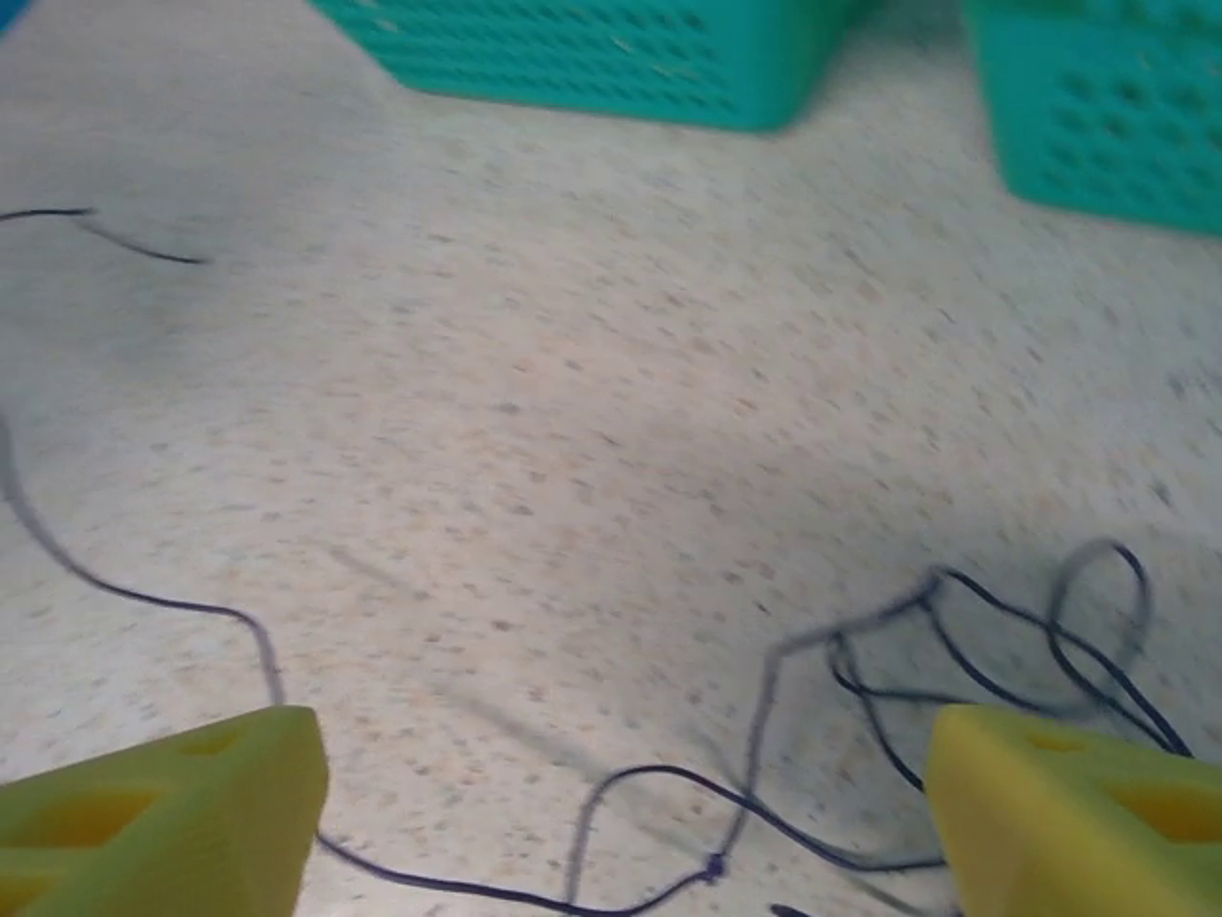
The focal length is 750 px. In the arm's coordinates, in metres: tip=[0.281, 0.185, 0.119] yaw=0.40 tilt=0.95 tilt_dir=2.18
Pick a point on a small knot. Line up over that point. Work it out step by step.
Small knot: at (715, 868)
Going straight down, the gripper lands at: (745, 789)
Gap right in the picture: about -0.009 m
Gap up in the picture: about -0.018 m
Picture right, in the arm's axes = (cos(yaw), sin(yaw)) = (cos(0.40), sin(0.40)) = (0.921, 0.389)
Picture up, in the arm's axes = (-sin(yaw), cos(yaw)) = (-0.389, 0.921)
Move = gap right * picture right + gap up * picture up = -0.009 * (0.921, 0.389) + (-0.018) * (-0.389, 0.921) = (-0.001, -0.020) m
New position = tip + move = (0.281, 0.185) + (-0.001, -0.020) = (0.280, 0.165) m
Length of the move = sqrt((-0.001)^2 + (-0.020)^2) = 0.02002 m
Already lined up (within 0.02 m)? 0.02002 >= 0.02, so no
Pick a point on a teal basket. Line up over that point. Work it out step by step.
Teal basket: at (736, 65)
Going straight down, the gripper lands at: (745, 789)
Gap right in the picture: about 0.021 m
Gap up in the picture: about 0.205 m
Picture right, in the arm's axes = (cos(yaw), sin(yaw)) = (cos(0.40), sin(0.40)) = (0.921, 0.389)
Picture up, in the arm's axes = (-sin(yaw), cos(yaw)) = (-0.389, 0.921)
Move = gap right * picture right + gap up * picture up = 0.021 * (0.921, 0.389) + 0.205 * (-0.389, 0.921) = (-0.060, 0.197) m
New position = tip + move = (0.281, 0.185) + (-0.060, 0.197) = (0.221, 0.382) m
Length of the move = sqrt((-0.060)^2 + 0.197^2) = 0.206 m
Already lined up (within 0.02 m)? 0.206 >= 0.02, so no
